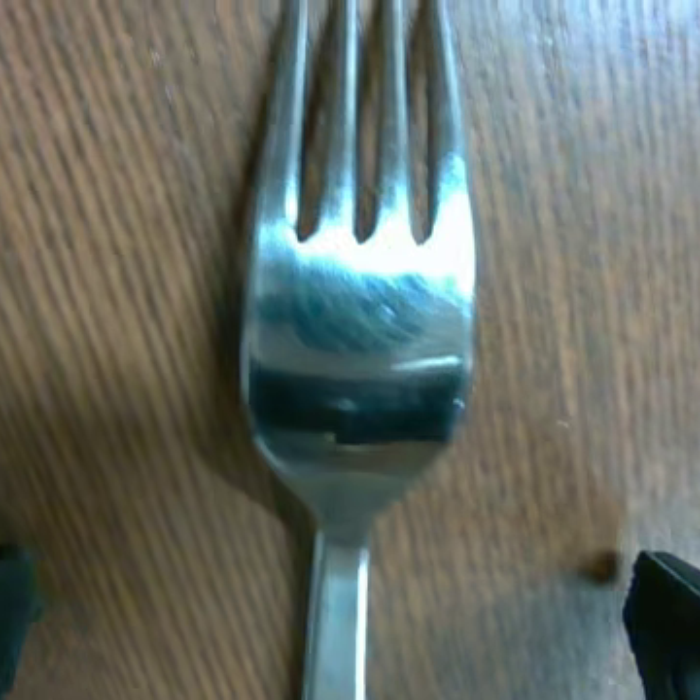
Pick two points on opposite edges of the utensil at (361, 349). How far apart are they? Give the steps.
True size ≈ 2.9 cm
Edges: (242, 349), (471, 349)
Apparent size = 471 - 242 = 229 px
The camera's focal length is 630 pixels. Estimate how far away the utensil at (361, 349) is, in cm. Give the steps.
Distance = focal length × true size / apparent size = 630 × 2.9 / 229 = 8.0 cm
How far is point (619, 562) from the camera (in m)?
0.100
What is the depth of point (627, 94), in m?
0.083
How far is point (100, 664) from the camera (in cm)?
10.1
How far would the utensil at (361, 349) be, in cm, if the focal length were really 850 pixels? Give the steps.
Distance = focal length × true size / apparent size = 850 × 2.9 / 229 = 10.8 cm
